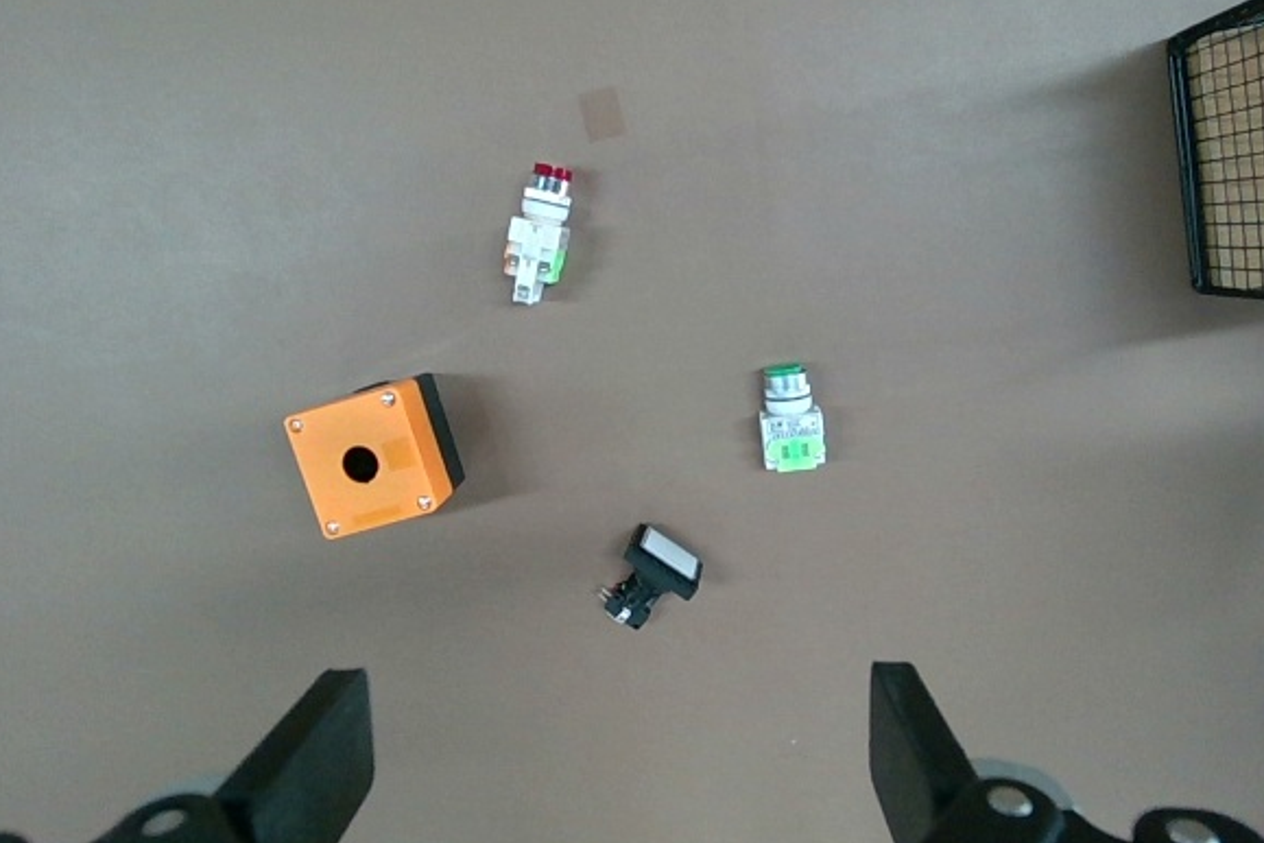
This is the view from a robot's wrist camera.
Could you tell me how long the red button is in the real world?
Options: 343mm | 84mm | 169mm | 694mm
84mm
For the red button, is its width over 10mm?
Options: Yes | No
Yes
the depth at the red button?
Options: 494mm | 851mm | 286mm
494mm
